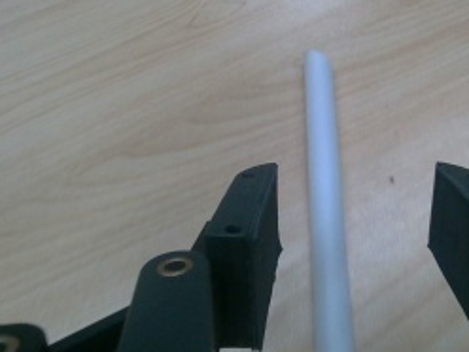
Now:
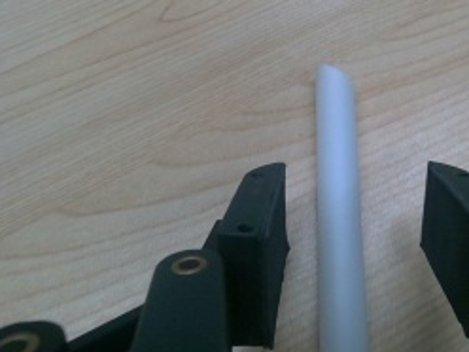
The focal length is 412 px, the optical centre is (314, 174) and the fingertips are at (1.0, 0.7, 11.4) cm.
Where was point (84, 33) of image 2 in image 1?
[132, 36]
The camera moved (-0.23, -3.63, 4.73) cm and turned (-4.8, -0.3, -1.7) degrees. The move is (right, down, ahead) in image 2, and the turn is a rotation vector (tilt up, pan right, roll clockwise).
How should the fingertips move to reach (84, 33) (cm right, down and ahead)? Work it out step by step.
In image 1: (132, 36)
Lens distortion: small
Corrected for the turn = (132, 36) rotated by (4.8, 0.3, 1.7) degrees = (133, -9)
Shift in x = 133 - 84 = 49 px
Pixels from centre = 133 - 314 = -181 px
Depth = (focal length × move right - pixels from centre × move ahead) / shift = (412 × (-0.23) - (-181) × 4.73) / 49 = (-94.76 - (-856.13)) / 49 = 761.37 / 49 = 15.5 cm
Right of the camera ≈ -8.8 cm
Down from the camera ≈ -5.4 cm
From the fingertips = (right, down, depth) - fingertips = (-8.8, -5.4, 15.5) - (1.0, 0.7, 11.4) = (-9.8, -6.1, 4.1) cm
Between the fingers? no
